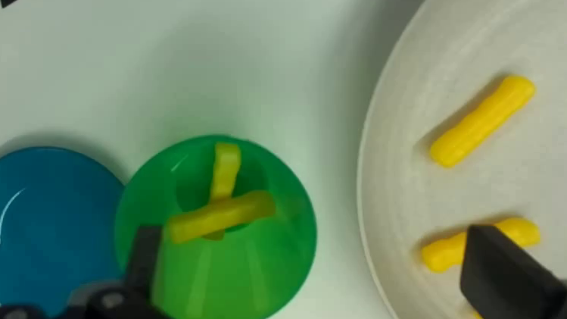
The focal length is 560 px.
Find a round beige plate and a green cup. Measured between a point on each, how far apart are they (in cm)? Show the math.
Round beige plate: at (555, 9), depth ≈ 25.2 cm
Green cup: at (228, 279), depth ≈ 25.4 cm
Difference in the image plane ≈ 19.2 cm
Depth difference = 25.4 - 25.2 = 0.2 cm
Straight-line distance = √(difference in the image plane² + depth difference²) = √(19.2² + 0.2²) = 19.2 cm
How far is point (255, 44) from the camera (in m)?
0.273
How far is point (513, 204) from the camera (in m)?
0.274
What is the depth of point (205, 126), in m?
0.285
